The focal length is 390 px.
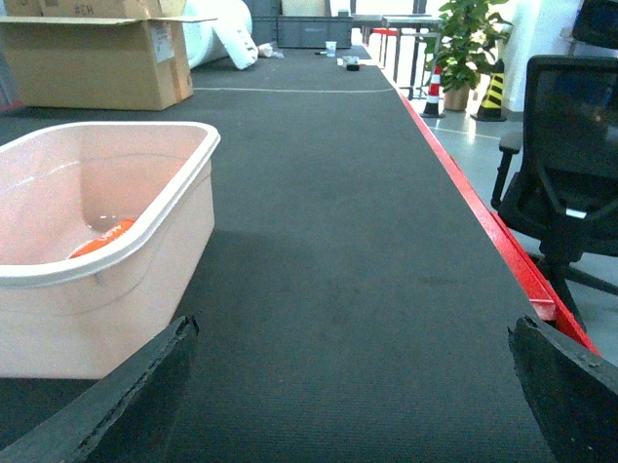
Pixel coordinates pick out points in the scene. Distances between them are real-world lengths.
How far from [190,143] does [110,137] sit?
10.4 cm

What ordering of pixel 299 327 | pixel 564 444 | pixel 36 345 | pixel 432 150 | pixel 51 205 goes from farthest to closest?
pixel 432 150
pixel 51 205
pixel 299 327
pixel 36 345
pixel 564 444

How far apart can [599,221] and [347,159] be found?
96.9cm

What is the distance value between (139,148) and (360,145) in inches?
21.40

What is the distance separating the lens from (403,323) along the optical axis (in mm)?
405

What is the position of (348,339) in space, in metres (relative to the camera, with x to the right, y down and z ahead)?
(0.039, 0.108, 0.385)

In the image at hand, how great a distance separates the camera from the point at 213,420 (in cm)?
31.7

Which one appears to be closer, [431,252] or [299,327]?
[299,327]

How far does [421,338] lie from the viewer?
15.18 inches

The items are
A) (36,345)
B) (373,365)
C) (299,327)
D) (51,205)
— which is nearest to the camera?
(36,345)

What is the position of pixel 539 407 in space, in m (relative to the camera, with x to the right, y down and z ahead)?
(0.053, 0.041, 0.088)

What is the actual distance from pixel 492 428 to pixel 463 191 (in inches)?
19.00

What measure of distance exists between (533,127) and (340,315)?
1.22 m

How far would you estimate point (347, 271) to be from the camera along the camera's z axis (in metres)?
0.49

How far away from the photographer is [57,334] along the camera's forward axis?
0.29m

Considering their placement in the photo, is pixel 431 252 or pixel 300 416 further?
pixel 431 252

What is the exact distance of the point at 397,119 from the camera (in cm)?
114.6

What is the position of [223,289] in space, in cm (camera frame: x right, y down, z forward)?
(-9.9, 6.7, 45.5)

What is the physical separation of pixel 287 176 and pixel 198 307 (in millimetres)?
396

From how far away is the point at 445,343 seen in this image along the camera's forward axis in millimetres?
380

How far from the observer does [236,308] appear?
42.5 cm

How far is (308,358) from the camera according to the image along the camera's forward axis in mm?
366
